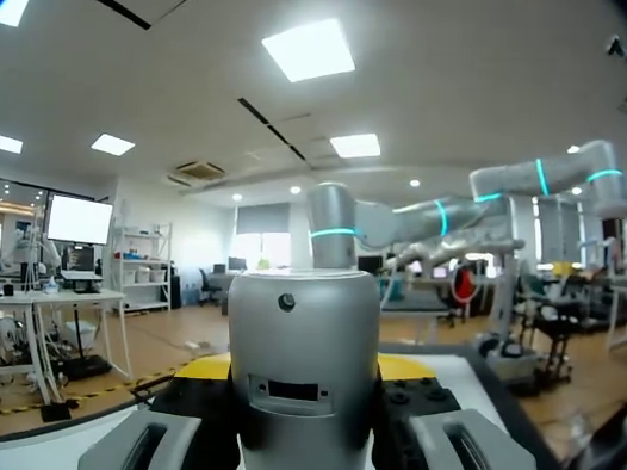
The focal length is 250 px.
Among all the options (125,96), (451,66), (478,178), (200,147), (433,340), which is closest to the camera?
(478,178)

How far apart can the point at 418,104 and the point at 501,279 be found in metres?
1.909

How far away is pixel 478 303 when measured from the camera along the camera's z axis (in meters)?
3.911

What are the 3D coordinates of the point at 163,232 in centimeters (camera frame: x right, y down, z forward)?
(-309.0, -9.3, 458.4)

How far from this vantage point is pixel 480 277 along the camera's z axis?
3.778 meters

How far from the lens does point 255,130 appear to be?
2.899 meters

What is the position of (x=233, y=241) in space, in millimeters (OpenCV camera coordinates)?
(-1871, 144, 5686)

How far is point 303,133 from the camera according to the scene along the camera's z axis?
118.62 inches

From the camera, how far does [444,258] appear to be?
59.41 inches

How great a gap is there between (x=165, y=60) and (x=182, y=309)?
452.2 centimetres

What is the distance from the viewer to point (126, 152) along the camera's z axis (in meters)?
2.909

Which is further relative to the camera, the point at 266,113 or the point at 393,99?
the point at 266,113

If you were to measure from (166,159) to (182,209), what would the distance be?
5.967 feet

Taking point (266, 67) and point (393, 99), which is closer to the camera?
point (266, 67)

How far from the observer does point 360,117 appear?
2.620m

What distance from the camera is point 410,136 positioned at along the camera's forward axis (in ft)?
9.655

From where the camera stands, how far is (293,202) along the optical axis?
17.841 feet

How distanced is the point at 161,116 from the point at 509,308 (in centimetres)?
402.0

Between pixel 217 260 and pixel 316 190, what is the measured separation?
18.858ft

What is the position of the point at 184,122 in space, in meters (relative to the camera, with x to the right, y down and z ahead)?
(-1.518, -1.356, 2.502)

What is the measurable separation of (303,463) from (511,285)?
7.778ft

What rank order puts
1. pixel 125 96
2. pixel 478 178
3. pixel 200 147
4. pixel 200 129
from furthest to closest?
pixel 200 147, pixel 200 129, pixel 125 96, pixel 478 178

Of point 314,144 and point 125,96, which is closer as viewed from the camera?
point 125,96
